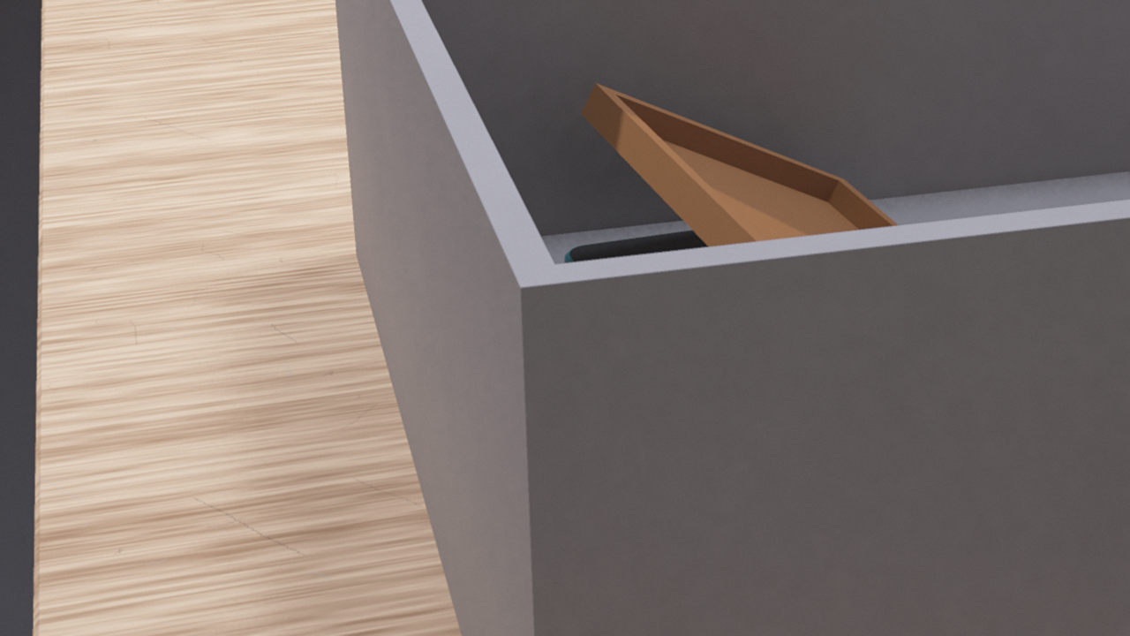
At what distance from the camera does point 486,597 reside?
467mm

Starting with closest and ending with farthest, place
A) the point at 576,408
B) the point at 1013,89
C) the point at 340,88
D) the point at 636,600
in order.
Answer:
1. the point at 576,408
2. the point at 636,600
3. the point at 1013,89
4. the point at 340,88

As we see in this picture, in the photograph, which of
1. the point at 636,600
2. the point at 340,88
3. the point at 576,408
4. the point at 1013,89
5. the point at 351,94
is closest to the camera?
the point at 576,408

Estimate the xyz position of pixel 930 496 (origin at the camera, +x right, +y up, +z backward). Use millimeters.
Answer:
(79, -39, -398)

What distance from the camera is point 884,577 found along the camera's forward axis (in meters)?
0.405

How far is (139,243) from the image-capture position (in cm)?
79.8

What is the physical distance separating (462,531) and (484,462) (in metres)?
0.069

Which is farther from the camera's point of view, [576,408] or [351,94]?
[351,94]

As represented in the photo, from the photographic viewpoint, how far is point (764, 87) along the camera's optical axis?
2.555ft

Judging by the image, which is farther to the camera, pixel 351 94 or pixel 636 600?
pixel 351 94

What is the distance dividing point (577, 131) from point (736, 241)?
17.7cm

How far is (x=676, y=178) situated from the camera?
2.135 ft

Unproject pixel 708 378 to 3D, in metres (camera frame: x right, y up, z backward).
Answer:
(0.029, -0.012, -0.373)

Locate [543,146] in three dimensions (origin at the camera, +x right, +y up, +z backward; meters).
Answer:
(-0.009, 0.072, -0.769)

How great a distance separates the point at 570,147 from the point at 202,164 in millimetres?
206

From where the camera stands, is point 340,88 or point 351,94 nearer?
point 351,94

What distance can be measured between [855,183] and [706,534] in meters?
0.442

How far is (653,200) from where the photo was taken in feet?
2.595

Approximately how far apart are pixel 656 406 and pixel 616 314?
2.3 cm

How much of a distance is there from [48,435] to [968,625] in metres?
0.361

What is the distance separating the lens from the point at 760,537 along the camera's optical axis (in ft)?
1.290

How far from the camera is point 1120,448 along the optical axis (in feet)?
1.324

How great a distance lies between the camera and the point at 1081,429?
39.9 centimetres
